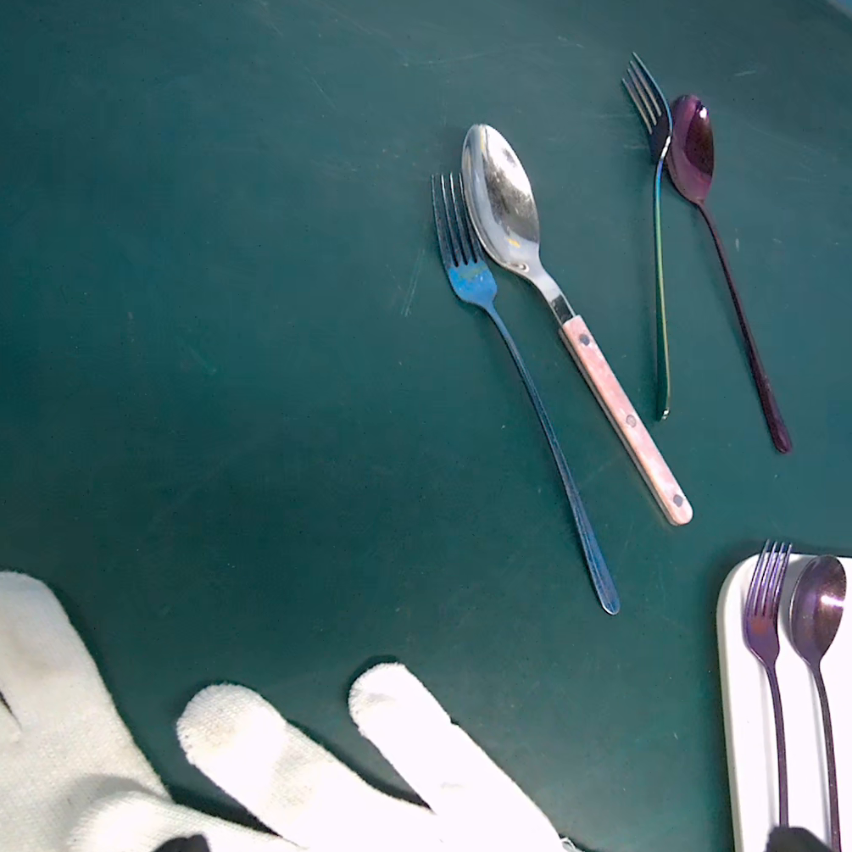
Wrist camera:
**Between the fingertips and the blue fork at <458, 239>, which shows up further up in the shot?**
the blue fork at <458, 239>

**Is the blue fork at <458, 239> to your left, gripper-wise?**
yes

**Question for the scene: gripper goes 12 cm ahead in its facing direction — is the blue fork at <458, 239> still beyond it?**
yes

